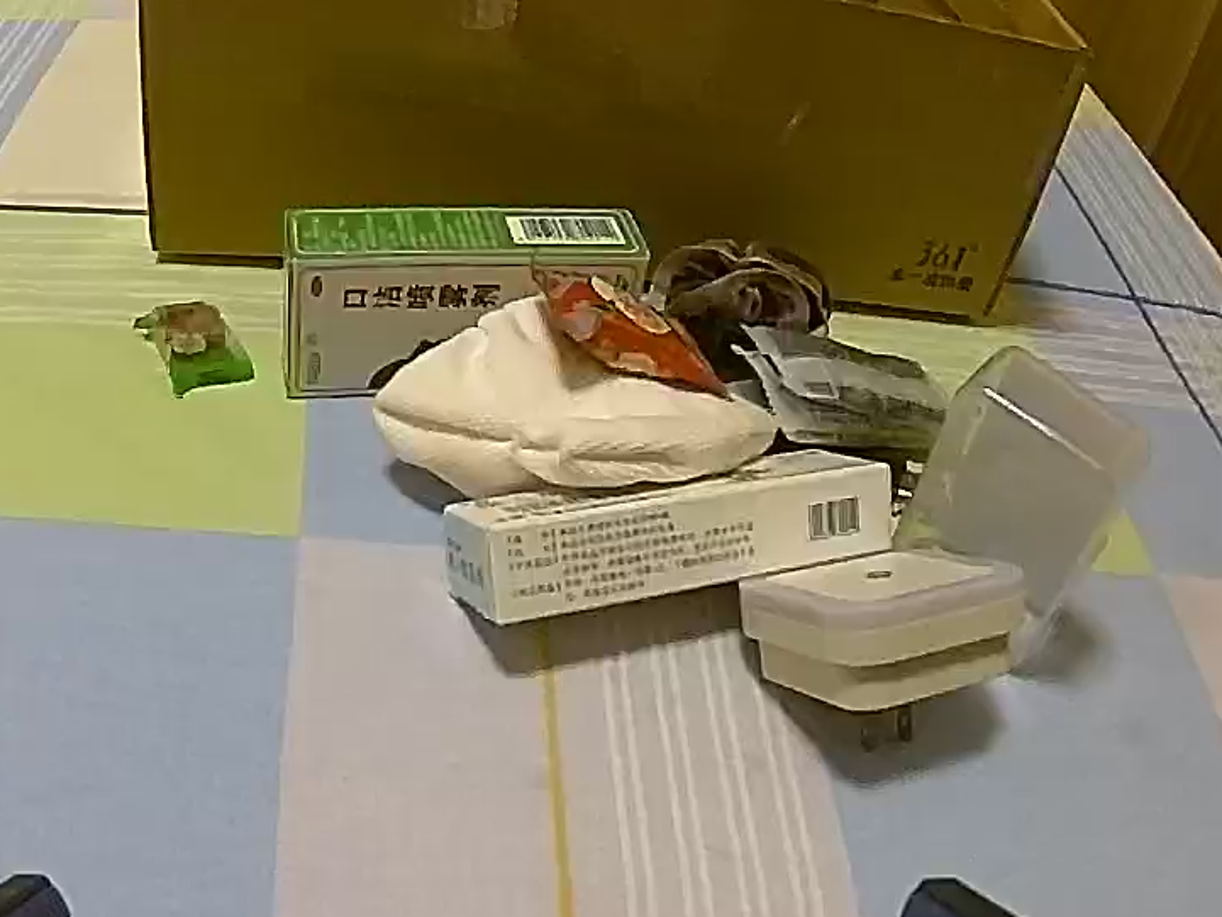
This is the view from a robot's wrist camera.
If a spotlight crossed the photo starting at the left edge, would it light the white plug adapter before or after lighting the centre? after
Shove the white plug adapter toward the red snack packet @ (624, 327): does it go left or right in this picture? left
